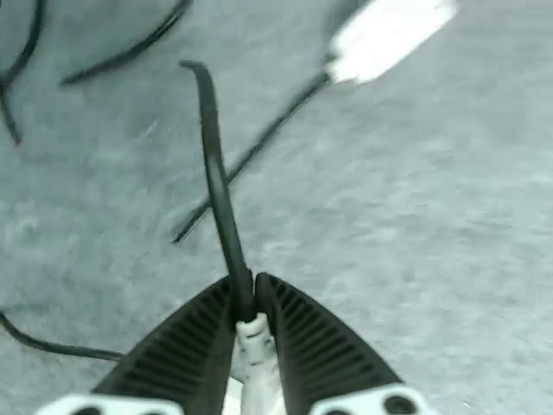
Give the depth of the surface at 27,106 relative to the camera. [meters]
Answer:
~0.216 m
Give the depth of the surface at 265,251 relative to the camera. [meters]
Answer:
~0.229 m
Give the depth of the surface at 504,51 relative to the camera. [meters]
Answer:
~0.208 m
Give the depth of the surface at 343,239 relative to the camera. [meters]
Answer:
~0.227 m
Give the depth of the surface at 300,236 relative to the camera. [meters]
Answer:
~0.227 m
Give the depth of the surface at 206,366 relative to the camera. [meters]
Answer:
~0.089 m
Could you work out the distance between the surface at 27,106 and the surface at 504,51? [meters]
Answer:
~0.261 m
